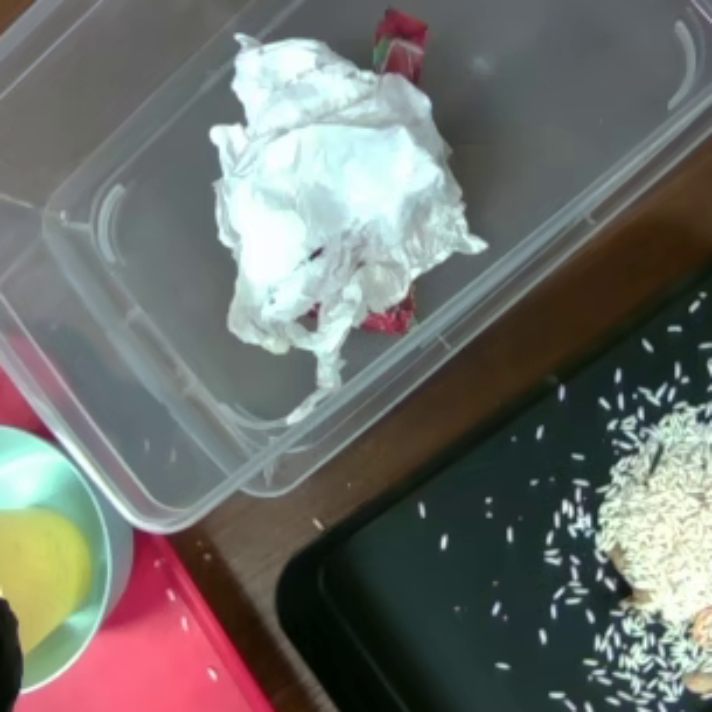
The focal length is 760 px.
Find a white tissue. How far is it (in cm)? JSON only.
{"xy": [337, 187], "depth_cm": 31.2}
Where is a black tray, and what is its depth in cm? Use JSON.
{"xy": [384, 601], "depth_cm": 35.1}
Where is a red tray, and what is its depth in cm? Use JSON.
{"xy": [157, 710], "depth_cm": 36.4}
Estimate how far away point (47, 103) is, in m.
0.31
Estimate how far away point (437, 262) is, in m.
0.34
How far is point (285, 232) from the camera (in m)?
0.31
